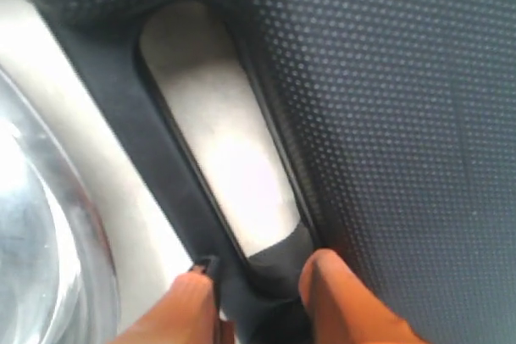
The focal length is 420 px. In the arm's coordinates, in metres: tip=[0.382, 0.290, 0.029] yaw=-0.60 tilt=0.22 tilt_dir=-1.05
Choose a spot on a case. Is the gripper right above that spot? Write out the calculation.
Case: pixel (423, 115)
Spot straight below the gripper: (250, 225)
Gap right in the image ≈ 0.047 m
Gap up in the image ≈ 0.044 m
Image right, in the arm's axes = (cos(yaw), sin(yaw)) = (cos(-0.60), sin(-0.60)) = (0.825, -0.565)
Image up, in the arm's axes = (-sin(yaw), cos(yaw)) = (0.565, 0.825)
Move = gap right × image right + gap up × image up = 0.047 × (0.825, -0.565) + 0.044 × (0.565, 0.825) = (0.064, 0.010) m
New position = tip + move = (0.382, 0.290) + (0.064, 0.010) = (0.446, 0.300) m
Distance to move = √(0.064² + 0.010²) = 0.065 m
Lined up (within 0.02 m)? 0.065 ≥ 0.02, so no
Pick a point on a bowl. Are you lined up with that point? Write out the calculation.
Bowl: pixel (42, 243)
Spot straight below the gripper: (250, 225)
Gap right in the image ≈ -0.070 m
Gap up in the image ≈ -0.004 m
Image right, in the arm's axes = (cos(yaw), sin(yaw)) = (cos(-0.60), sin(-0.60)) = (0.825, -0.565)
Image up, in the arm's axes = (-sin(yaw), cos(yaw)) = (0.565, 0.825)
Move = gap right × image right + gap up × image up = -0.070 × (0.825, -0.565) + (-0.004) × (0.565, 0.825) = (-0.060, 0.036) m
New position = tip + move = (0.382, 0.290) + (-0.060, 0.036) = (0.322, 0.326) m
Distance to move = √((-0.060)² + 0.036²) = 0.070 m
Lined up (within 0.02 m)? 0.070 ≥ 0.02, so no
